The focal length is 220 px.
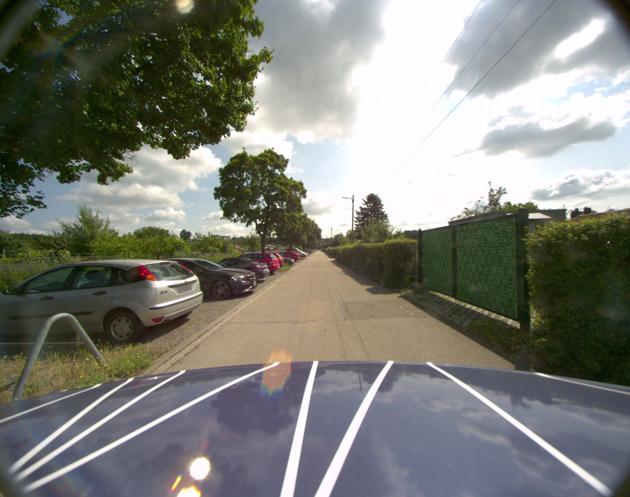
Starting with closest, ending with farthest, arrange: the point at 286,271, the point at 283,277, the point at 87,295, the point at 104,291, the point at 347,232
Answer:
1. the point at 104,291
2. the point at 87,295
3. the point at 283,277
4. the point at 286,271
5. the point at 347,232

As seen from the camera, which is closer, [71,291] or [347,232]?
[71,291]

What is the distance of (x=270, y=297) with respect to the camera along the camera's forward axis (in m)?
8.04

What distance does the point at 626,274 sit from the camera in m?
1.93

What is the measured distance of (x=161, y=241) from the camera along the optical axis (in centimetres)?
2113

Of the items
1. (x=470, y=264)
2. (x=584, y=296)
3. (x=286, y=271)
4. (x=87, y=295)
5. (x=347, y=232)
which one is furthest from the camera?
(x=347, y=232)

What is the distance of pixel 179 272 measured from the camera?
5040 millimetres

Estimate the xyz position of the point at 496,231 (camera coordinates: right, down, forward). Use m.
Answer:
(3.65, -0.40, 4.47)

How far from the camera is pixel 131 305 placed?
12.3ft

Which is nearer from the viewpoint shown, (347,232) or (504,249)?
(504,249)

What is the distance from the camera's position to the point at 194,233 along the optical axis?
2991 centimetres

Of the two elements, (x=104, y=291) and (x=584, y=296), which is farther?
(x=104, y=291)

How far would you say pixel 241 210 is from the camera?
16336mm

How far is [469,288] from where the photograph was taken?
5346 millimetres

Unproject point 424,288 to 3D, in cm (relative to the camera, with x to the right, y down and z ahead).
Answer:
(375, 129, 767)

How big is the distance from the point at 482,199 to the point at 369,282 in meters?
11.0

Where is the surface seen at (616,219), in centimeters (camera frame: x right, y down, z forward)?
(1241, -132, 916)

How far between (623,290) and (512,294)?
2.45 meters

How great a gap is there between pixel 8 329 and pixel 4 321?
14 centimetres

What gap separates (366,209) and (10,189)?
6238 cm

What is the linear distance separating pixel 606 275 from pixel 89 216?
1659 inches

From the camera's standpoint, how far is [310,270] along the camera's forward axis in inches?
707

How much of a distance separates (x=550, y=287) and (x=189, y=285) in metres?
5.97
